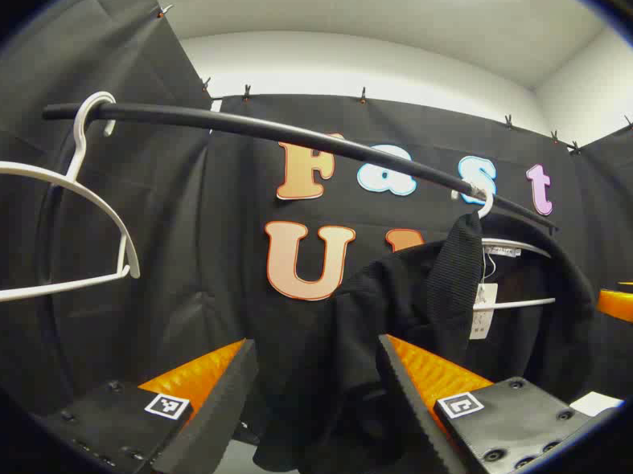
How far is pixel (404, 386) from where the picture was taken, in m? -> 0.088 m.
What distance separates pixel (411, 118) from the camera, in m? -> 1.085 m.
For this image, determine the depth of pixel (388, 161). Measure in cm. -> 26.8 cm.
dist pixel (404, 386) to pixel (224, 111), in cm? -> 151.5 cm.
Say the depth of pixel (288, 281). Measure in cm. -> 99.1 cm.
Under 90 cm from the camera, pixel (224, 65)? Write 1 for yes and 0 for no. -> 0
